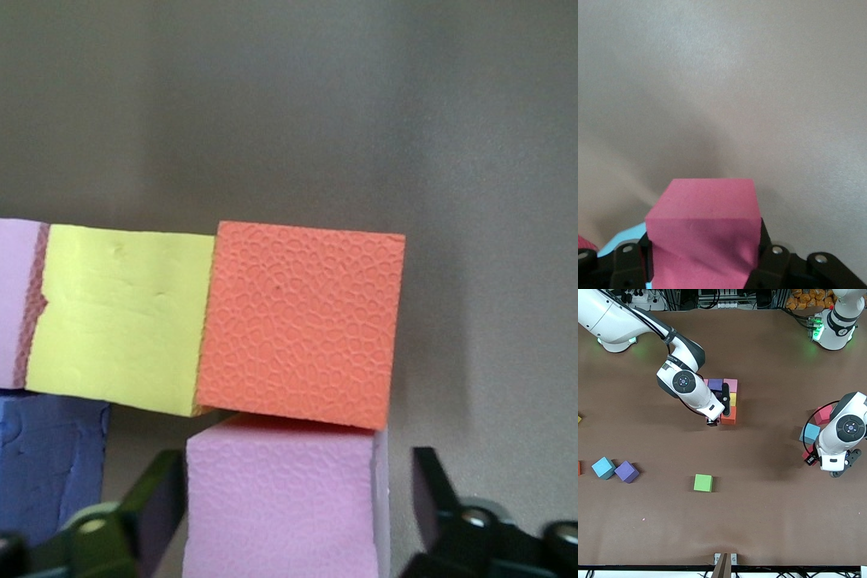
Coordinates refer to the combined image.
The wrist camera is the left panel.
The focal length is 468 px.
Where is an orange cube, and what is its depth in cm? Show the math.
Pixel: (300, 323)
Edge pixels: (206, 312), (395, 333)
Size in the image = sqrt((395 - 206)^2 + (333 - 312)^2) = 190 px
Physical size: about 6.0 cm
Distance = focal length * physical size / size in the image = 468 * 6.0 / 190 = 14.8 cm
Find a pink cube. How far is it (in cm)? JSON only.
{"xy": [284, 499], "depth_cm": 12.9}
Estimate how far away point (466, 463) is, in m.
0.188
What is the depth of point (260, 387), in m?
0.143
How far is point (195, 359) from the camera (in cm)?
14.9
